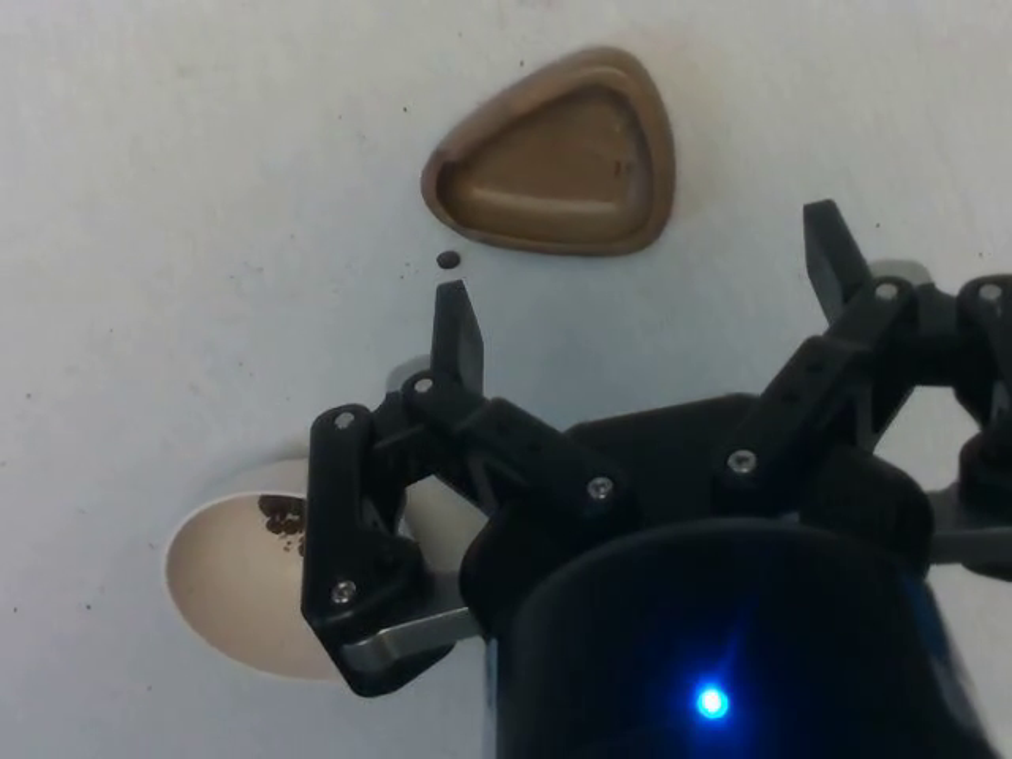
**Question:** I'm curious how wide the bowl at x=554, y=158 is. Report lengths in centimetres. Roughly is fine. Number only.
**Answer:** 9

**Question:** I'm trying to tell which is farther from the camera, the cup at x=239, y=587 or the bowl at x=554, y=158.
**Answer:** cup

